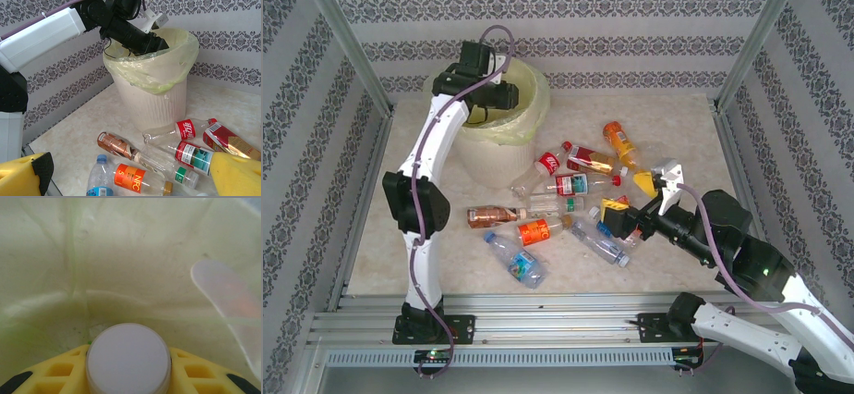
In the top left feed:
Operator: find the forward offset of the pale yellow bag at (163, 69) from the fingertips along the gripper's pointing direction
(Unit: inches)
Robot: about 12.8 inches
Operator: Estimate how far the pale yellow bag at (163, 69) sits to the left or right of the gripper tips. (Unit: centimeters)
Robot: 8.3 centimeters right
